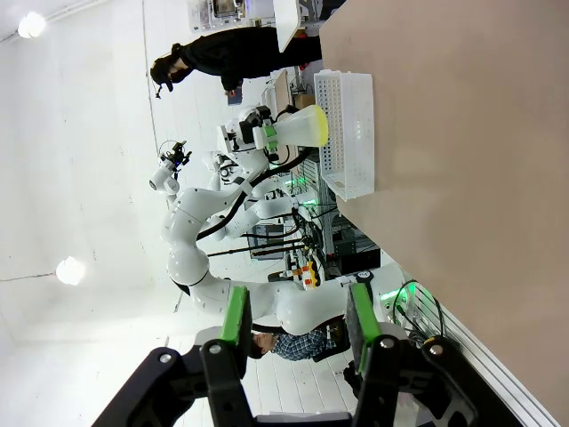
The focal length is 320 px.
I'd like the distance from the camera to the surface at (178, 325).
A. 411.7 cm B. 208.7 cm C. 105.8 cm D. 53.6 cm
A

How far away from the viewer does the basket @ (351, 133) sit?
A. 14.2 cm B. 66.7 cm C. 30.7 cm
B

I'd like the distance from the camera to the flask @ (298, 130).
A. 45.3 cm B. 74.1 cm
B

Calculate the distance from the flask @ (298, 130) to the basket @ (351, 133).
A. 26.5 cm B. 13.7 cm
B

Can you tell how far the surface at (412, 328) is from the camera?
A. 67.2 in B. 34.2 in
B

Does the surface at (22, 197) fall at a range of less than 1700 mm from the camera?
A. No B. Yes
A

